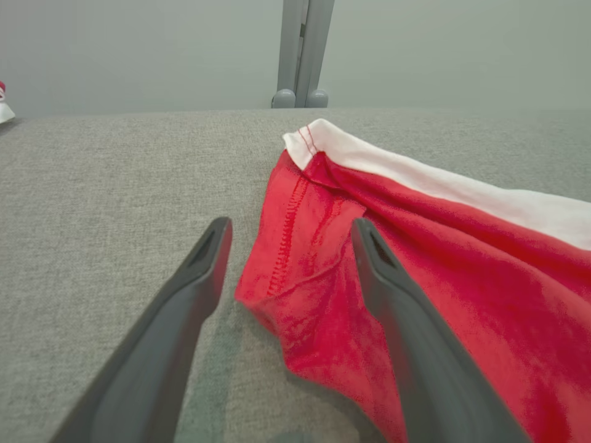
> Compared with the grey metal post at x=314, y=51, is pixel x=256, y=129 closer to the camera? True or false?
true
> Is pixel x=245, y=37 at a shallower depth than pixel x=388, y=258? True or false?
false
> Which is farther from the spot the photo was taken from, pixel x=1, y=86 or pixel x=510, y=219?
Farther: pixel x=1, y=86
> What's the distance to pixel x=26, y=424 from the camera position?
I'd estimate 0.092 metres.
> Find the depth of pixel x=332, y=202.
0.156 metres from the camera.
